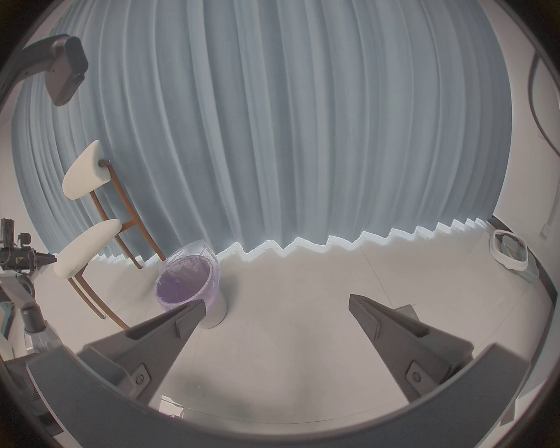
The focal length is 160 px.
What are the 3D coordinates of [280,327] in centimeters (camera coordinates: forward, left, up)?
(50.8, -0.2, -37.5)

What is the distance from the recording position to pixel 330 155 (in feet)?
2.021

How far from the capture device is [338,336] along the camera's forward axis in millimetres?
459

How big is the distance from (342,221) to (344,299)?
41.0 cm

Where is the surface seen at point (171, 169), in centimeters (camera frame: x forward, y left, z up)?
(62.8, 50.9, 25.8)

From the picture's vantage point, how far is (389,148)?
0.584m

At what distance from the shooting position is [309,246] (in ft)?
2.844

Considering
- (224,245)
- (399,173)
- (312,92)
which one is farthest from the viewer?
(224,245)

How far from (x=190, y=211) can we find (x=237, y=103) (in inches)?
21.67

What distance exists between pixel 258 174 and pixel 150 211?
1.940ft

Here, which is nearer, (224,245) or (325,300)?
(325,300)

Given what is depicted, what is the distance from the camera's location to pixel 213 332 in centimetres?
48.5

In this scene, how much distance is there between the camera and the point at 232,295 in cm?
64.8

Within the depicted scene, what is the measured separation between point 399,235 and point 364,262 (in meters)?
0.391

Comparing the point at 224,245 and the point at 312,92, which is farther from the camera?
the point at 224,245

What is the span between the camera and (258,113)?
0.536 metres

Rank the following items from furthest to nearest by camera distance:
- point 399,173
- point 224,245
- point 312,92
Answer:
point 224,245 → point 399,173 → point 312,92

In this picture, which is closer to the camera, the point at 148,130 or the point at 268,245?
the point at 148,130

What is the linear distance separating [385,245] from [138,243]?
1490 millimetres

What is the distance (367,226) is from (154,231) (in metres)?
1.221

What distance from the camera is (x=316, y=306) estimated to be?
569 mm

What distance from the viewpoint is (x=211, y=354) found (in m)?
0.415

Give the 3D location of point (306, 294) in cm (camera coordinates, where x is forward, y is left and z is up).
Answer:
(61.9, -11.1, -29.4)
